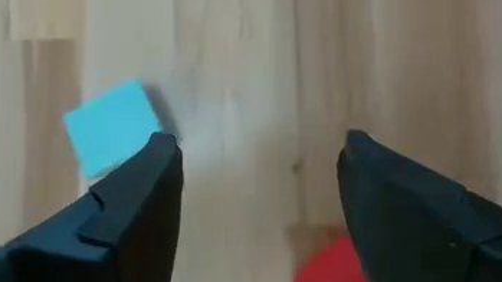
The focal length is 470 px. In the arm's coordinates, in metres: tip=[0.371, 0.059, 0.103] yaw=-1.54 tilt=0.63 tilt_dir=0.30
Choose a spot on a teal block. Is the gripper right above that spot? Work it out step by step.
Teal block: pixel (111, 128)
Going straight down, the gripper lands at: (282, 175)
Gap right in the image ≈ -0.068 m
Gap up in the image ≈ 0.019 m
Image right, in the arm's axes = (cos(yaw), sin(yaw)) = (cos(-1.54), sin(-1.54)) = (0.031, -1.000)
Image up, in the arm's axes = (-sin(yaw), cos(yaw)) = (1.000, 0.031)
Move = gap right × image right + gap up × image up = -0.068 × (0.031, -1.000) + 0.019 × (1.000, 0.031) = (0.017, 0.069) m
Target = tip + move = (0.371, 0.059) + (0.017, 0.069) = (0.388, 0.128) m
Length of the move = √(0.017² + 0.069²) = 0.071 m
Lined up (within 0.02 m)? 0.071 ≥ 0.02, so no
